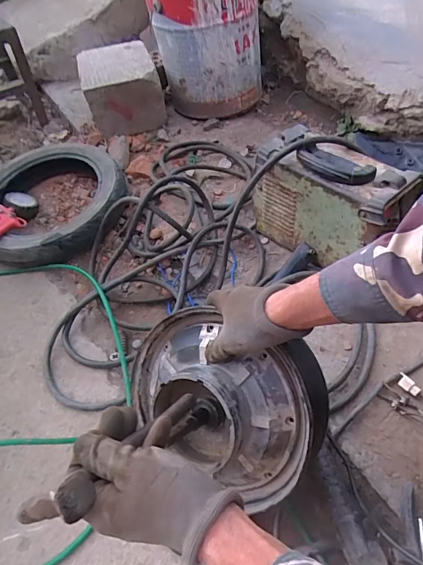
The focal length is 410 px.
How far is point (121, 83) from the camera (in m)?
1.063
